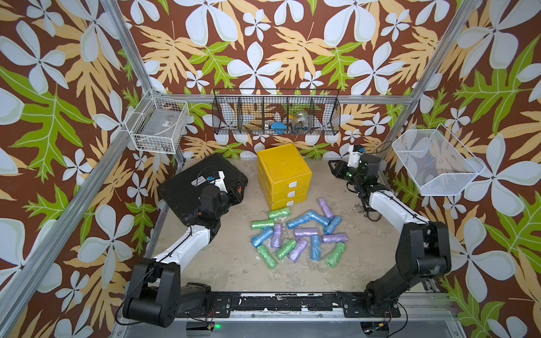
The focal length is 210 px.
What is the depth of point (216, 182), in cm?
76.5
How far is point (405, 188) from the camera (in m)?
1.044
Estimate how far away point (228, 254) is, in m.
0.879
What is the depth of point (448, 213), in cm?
78.0
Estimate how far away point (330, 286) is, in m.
0.807
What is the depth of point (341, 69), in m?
0.865
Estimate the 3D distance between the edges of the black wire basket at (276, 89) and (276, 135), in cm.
20.9
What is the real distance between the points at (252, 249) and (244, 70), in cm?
76.1
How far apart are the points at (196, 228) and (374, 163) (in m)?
0.600
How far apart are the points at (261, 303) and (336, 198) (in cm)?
59.7
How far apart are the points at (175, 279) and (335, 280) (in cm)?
63.5
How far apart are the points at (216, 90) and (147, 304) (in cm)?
84.0
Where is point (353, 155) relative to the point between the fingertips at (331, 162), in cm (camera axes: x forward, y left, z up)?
-9.1, -5.8, 1.9
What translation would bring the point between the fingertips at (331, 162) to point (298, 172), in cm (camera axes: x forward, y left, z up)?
-2.5, 14.9, -4.5
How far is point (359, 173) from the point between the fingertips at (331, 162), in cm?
18.8
